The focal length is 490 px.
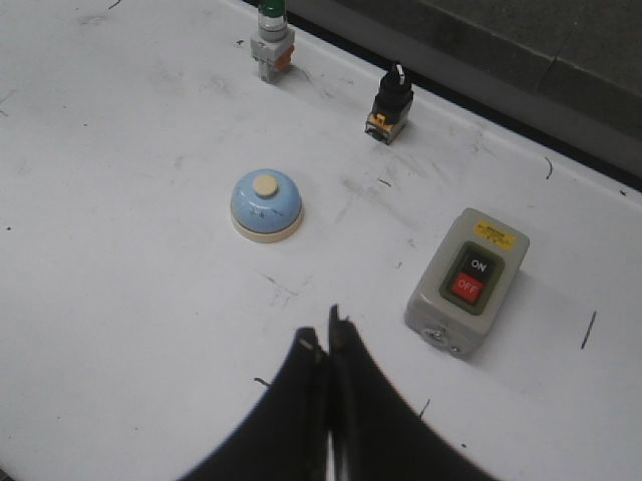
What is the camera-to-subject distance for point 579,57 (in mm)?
420

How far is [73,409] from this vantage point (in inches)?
13.33

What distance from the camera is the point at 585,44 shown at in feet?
1.410

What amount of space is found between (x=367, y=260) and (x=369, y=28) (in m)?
0.255

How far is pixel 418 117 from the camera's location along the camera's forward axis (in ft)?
1.649

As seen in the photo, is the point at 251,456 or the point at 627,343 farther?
the point at 627,343

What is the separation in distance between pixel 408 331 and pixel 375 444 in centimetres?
32.7

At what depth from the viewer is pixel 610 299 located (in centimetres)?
41.3

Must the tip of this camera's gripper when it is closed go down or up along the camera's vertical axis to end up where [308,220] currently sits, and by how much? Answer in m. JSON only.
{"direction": "up", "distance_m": 0.039}

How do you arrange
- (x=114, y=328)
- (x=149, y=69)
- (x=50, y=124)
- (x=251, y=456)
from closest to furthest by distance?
1. (x=251, y=456)
2. (x=114, y=328)
3. (x=50, y=124)
4. (x=149, y=69)

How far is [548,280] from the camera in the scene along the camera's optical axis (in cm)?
41.8

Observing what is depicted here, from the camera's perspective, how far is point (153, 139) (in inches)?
18.34

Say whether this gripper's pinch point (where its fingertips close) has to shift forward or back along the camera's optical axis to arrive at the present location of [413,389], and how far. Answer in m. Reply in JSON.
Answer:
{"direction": "forward", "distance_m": 0.247}

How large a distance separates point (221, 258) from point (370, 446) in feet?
1.150

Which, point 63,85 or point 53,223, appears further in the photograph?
point 63,85

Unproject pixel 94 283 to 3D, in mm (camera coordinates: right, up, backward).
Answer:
(-174, -42, -388)

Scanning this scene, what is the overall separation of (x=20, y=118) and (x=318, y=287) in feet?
1.061

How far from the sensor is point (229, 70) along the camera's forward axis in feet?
1.704

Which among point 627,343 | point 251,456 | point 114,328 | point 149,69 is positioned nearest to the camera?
point 251,456

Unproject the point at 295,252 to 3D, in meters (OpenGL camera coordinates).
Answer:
(-0.019, -0.019, -0.415)

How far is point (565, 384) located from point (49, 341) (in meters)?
0.381

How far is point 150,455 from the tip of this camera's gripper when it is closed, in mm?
267

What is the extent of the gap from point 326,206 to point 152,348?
0.184m

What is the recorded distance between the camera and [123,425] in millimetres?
336

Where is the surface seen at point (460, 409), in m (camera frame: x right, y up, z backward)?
(0.103, -0.130, -0.358)

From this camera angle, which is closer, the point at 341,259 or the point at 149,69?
the point at 341,259

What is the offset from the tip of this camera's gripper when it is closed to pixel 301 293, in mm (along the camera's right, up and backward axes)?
(-16, -20, -280)
